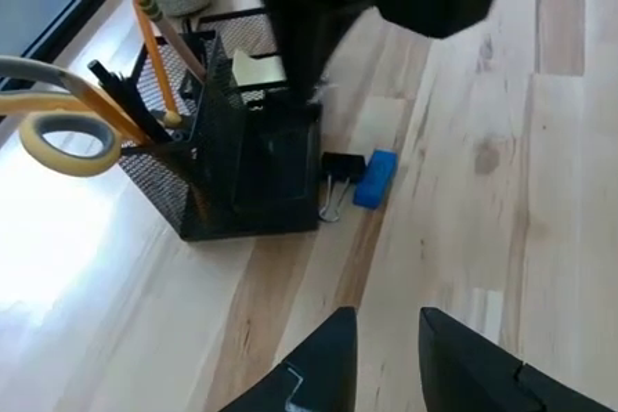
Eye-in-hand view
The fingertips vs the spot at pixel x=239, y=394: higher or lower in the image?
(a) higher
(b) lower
a
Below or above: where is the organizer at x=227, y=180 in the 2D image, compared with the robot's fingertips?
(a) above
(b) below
a
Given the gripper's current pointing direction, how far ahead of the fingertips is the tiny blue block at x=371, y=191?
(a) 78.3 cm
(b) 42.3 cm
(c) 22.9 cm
c
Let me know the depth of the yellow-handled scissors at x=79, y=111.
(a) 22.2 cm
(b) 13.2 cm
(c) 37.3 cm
a
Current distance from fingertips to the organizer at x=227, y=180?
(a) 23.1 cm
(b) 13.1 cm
a
